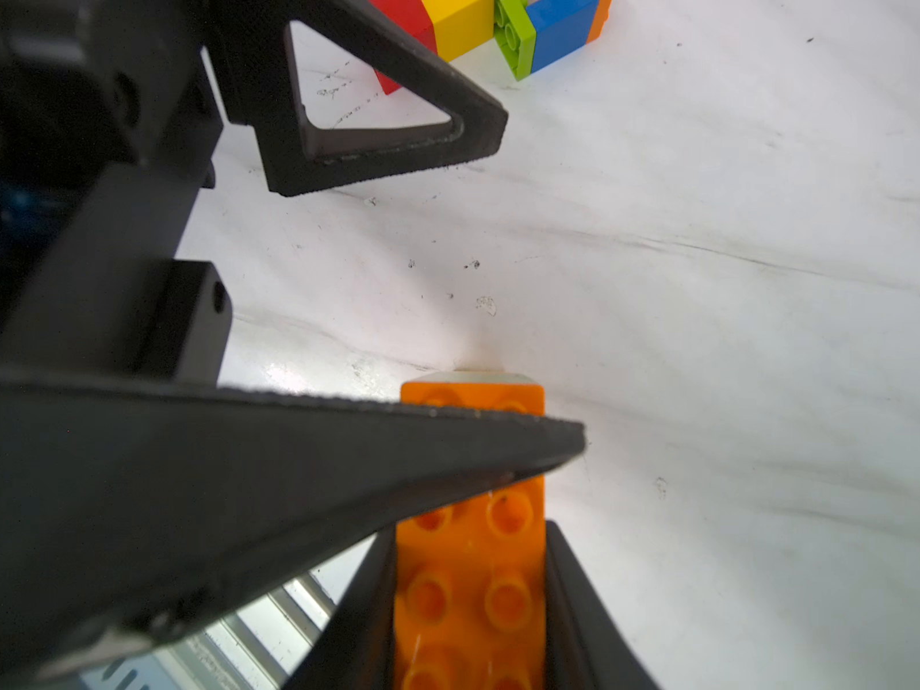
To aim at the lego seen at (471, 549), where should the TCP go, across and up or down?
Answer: 0.0 cm to the right, 1.7 cm up
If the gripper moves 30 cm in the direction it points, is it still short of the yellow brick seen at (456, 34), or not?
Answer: No
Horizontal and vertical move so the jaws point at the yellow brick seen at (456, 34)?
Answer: 0.9 cm to the left, 13.1 cm up
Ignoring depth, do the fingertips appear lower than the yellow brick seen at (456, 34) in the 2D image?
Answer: Yes
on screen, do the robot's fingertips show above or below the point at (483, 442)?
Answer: Below
